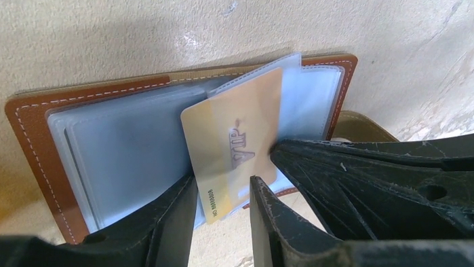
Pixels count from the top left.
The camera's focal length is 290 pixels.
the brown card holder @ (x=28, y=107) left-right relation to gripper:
left
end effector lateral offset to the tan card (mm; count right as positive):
+4
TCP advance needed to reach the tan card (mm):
16
